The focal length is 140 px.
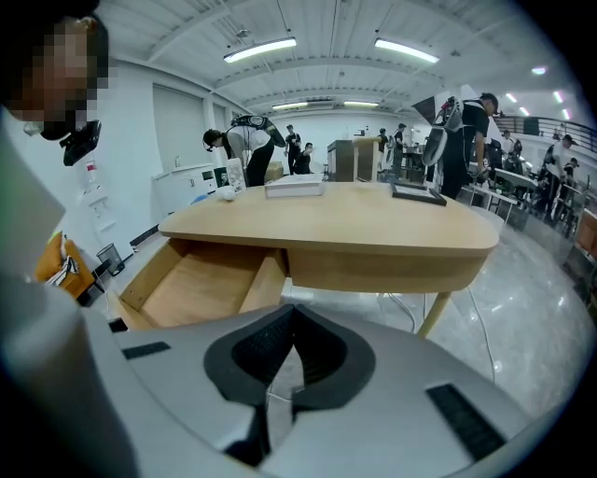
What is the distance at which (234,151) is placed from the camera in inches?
53.27

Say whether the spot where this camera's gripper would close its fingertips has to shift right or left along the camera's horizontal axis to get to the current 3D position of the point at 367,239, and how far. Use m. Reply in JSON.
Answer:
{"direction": "right", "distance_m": 0.098}

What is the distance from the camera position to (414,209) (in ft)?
0.831

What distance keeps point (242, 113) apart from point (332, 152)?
457.9cm

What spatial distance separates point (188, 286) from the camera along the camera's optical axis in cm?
26.9

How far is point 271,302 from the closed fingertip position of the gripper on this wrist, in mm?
117

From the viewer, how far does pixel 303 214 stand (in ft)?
0.888

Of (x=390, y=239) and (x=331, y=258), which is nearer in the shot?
(x=390, y=239)

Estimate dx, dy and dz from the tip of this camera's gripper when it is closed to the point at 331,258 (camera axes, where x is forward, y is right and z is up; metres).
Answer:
(0.116, 0.063, 0.017)

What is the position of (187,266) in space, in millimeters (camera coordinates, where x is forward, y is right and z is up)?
(323, -293, -83)

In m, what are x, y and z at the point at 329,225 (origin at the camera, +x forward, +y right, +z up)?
(0.217, 0.052, 0.016)

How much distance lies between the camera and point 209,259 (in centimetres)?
34.0

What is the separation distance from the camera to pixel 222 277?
28.6 cm

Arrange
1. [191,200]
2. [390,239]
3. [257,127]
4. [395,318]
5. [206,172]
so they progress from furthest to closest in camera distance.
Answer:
[206,172], [191,200], [257,127], [395,318], [390,239]

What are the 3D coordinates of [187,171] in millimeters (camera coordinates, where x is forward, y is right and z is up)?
(1696, -1641, 965)

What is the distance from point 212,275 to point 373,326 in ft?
1.076

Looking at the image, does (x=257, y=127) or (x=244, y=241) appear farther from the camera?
(x=257, y=127)

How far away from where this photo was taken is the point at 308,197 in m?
0.382

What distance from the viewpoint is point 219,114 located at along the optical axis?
298.5 cm

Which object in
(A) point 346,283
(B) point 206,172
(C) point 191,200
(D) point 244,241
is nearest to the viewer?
(D) point 244,241

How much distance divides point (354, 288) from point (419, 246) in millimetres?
137

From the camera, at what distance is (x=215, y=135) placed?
119.1cm

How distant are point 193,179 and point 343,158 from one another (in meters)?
2.185

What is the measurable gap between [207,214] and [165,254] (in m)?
0.163

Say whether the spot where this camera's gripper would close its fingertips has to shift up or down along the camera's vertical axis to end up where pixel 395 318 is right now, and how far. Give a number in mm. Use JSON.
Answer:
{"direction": "down", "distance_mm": 292}

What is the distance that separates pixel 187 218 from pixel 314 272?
0.364m

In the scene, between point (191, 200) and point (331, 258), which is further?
point (191, 200)
